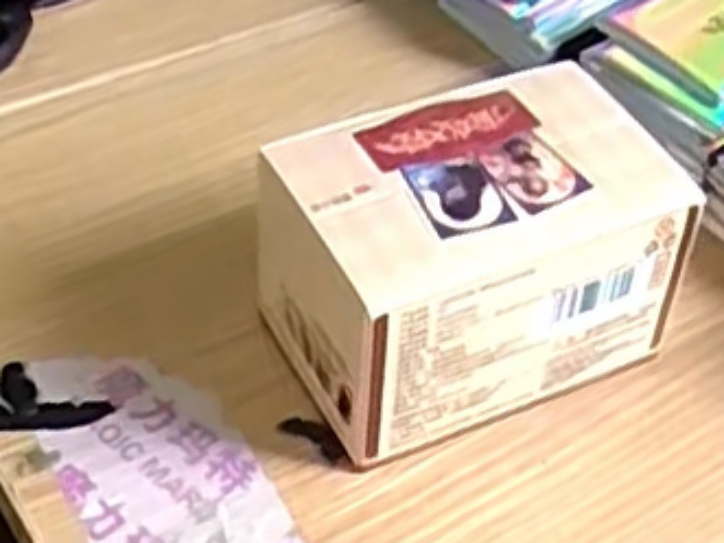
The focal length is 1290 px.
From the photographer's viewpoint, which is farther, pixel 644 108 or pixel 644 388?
pixel 644 108

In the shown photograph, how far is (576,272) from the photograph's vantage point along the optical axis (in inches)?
13.01

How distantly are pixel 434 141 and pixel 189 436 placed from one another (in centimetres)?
10.5

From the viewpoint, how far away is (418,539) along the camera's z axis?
0.336m

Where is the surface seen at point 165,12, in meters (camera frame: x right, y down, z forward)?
(-0.077, -0.101, 0.504)

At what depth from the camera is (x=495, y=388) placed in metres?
0.350

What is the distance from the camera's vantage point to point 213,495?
1.126 feet

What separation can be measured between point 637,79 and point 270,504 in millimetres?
194

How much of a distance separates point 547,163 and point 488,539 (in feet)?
0.329

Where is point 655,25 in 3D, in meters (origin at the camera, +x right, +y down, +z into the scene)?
(0.109, -0.092, 0.477)

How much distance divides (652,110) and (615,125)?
3.26 inches

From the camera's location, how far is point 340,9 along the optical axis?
50.5 cm

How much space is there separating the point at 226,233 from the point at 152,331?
1.94 inches

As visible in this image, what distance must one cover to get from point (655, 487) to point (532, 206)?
0.086 meters

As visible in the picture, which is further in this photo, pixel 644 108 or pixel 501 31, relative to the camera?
pixel 501 31

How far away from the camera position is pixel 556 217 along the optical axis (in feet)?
1.080

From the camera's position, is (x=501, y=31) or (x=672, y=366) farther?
(x=501, y=31)

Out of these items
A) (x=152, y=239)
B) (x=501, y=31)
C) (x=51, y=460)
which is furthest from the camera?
(x=501, y=31)

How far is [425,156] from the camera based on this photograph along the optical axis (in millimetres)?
342

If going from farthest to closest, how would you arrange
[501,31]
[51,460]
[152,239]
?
[501,31], [152,239], [51,460]

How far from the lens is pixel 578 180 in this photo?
33.8cm

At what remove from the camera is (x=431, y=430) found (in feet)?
1.151

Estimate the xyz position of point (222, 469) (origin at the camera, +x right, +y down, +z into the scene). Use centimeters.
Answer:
(-3.8, 5.3, 34.9)
